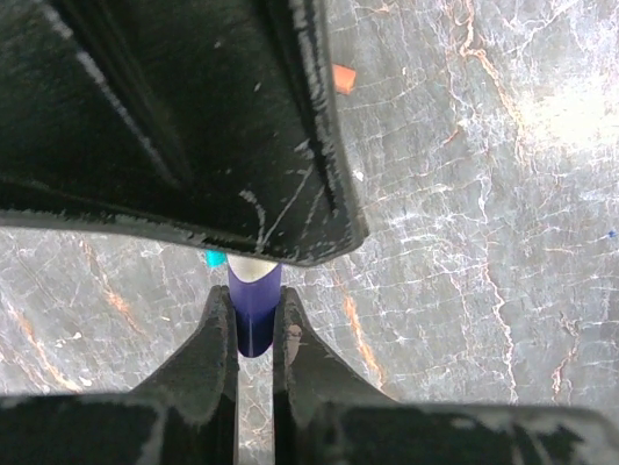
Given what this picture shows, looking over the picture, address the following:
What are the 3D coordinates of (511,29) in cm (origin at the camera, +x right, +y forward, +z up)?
(9.1, 23.4, 9.2)

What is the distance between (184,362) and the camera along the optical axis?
88mm

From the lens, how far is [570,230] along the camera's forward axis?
268 millimetres

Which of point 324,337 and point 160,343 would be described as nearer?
point 324,337

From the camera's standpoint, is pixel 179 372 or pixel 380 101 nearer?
pixel 179 372

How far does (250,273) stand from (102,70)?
0.203 feet

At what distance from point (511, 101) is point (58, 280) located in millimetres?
319

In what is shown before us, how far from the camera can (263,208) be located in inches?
3.17

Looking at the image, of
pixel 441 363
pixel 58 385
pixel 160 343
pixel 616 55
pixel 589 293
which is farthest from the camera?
pixel 58 385

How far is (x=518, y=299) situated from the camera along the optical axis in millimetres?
289

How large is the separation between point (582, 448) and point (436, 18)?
237 mm

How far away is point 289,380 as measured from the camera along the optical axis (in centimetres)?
8.0

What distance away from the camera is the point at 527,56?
0.780 ft

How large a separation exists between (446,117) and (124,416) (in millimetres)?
247

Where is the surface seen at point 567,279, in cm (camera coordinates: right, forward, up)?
(13.6, 27.9, -2.5)

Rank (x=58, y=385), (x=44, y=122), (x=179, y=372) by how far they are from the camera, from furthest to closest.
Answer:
(x=58, y=385) → (x=179, y=372) → (x=44, y=122)

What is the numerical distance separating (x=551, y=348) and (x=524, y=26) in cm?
17.6

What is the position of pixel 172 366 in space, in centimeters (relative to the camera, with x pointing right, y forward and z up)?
(-2.4, 8.6, -2.4)

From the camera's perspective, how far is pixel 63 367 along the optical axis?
397mm

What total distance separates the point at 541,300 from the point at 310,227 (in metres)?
0.240

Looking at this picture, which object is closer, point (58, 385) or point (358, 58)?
point (358, 58)

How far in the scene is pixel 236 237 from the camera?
82 mm

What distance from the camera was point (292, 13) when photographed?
0.181 feet
